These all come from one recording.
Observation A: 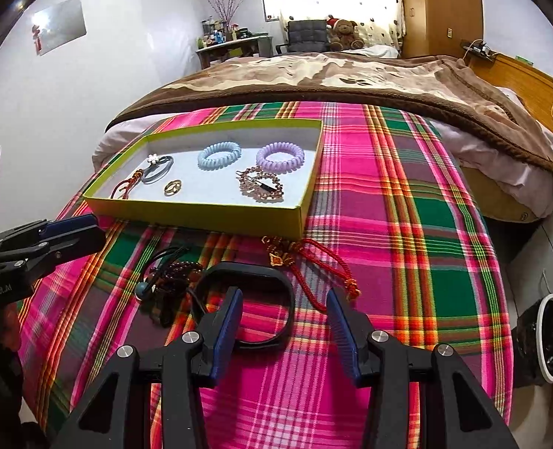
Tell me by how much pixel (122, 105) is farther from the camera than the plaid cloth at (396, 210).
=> I'd say 1084 mm.
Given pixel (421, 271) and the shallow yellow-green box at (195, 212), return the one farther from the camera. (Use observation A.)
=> The farther one is the shallow yellow-green box at (195, 212).
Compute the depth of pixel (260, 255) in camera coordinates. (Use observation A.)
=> Estimated at 162 mm.
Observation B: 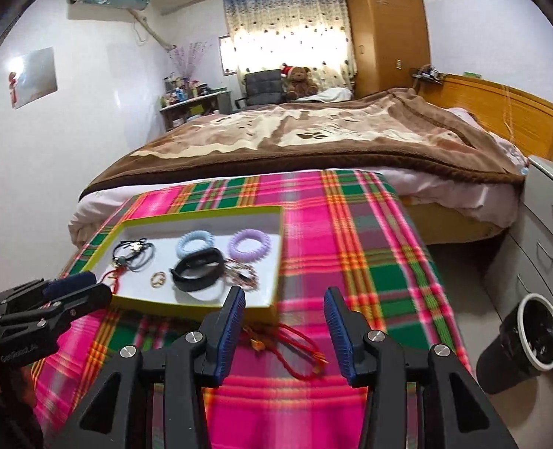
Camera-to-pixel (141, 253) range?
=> Pixel (141, 253) sits about 296 mm away.
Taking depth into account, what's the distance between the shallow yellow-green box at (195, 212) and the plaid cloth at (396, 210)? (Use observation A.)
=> That's roughly 163 mm.
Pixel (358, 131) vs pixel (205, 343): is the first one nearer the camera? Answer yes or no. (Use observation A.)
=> no
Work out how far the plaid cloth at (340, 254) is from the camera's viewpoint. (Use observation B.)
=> Depth: 251 mm.
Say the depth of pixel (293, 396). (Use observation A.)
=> 97 mm or so.
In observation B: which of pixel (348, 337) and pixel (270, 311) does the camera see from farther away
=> Pixel (270, 311) is further.
